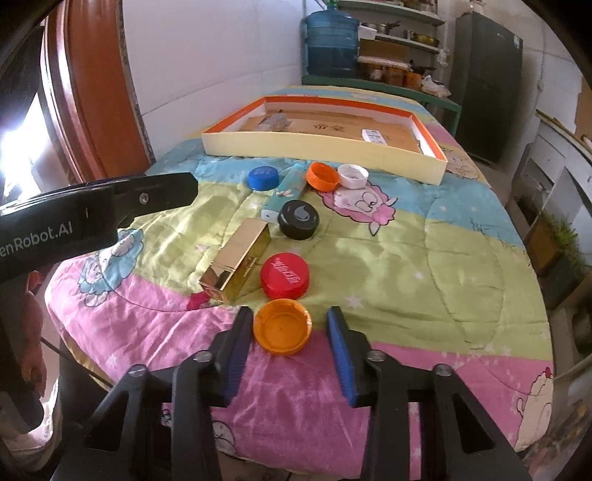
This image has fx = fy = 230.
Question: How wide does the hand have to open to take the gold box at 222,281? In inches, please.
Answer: 0.9 in

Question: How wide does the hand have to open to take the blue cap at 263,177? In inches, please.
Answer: 1.2 in

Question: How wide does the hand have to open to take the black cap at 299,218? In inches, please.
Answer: 1.1 in

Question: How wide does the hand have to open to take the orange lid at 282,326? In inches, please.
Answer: 1.2 in

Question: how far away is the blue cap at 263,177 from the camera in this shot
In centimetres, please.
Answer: 20.4 cm

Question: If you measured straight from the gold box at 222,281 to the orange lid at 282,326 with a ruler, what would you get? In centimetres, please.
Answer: 4.2 cm

